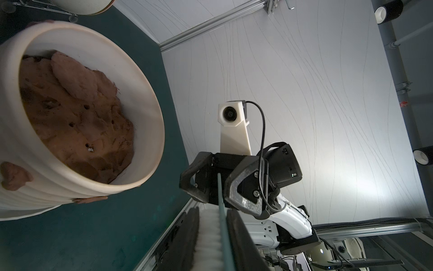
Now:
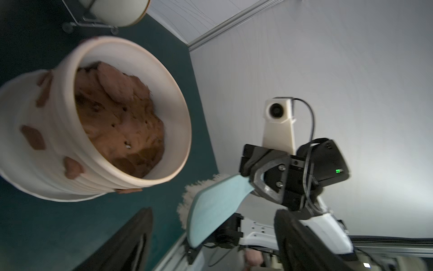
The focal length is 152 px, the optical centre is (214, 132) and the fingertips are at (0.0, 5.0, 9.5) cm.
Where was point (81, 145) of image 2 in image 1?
[29, 146]
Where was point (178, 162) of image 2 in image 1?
[150, 166]
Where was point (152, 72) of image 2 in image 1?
[120, 68]
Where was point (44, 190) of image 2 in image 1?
out of view
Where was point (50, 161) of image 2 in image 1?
out of view
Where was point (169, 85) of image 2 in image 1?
[140, 83]
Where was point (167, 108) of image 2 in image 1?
[137, 108]
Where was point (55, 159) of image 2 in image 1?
out of view
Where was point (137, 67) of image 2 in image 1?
[102, 61]
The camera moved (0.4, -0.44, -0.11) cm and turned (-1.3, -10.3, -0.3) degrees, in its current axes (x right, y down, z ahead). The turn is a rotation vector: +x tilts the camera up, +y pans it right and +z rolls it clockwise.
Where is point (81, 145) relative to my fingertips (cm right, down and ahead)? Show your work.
In image 1: (29, 146)
Lens distortion: small
With the camera's turn undone = (29, 146) rotated by (1.3, 10.3, 0.3) degrees = (85, 140)
Disparity in y = 140 − 145 = -5 px, too small to triangulate
Depth by eye ≈ 13.9 cm
Right of the camera = (x − centre x) × depth ÷ focal length = (81 − 214) × 13.9 ÷ 152 = -12.2 cm
Down from the camera = (y − centre y) × depth ÷ focal length = (145 − 132) × 13.9 ÷ 152 = 1.2 cm
From the fingertips = (right, down, depth) − fingertips = (-12.2, 1.2, 13.9) − (0.0, 5.0, 9.5) = (-12.2, -3.8, 4.4) cm
If I closed now, would that point be between the fingertips? no
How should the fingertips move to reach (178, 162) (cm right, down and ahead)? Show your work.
In image 1: (150, 166)
Lens distortion: small
With the camera's turn undone = (150, 166) rotated by (1.3, 10.3, 0.3) degrees = (180, 160)
Disparity in x = 180 − 178 = 2 px, too small to triangulate
Depth by eye ≈ 26.9 cm
Right of the camera ≈ -6.4 cm
Down from the camera ≈ 5.1 cm
From the fingertips = (right, down, depth) − fingertips = (-6.4, 5.1, 26.9) − (0.0, 5.0, 9.5) = (-6.4, 0.1, 17.4) cm
If I closed now, would that point be between the fingertips? no
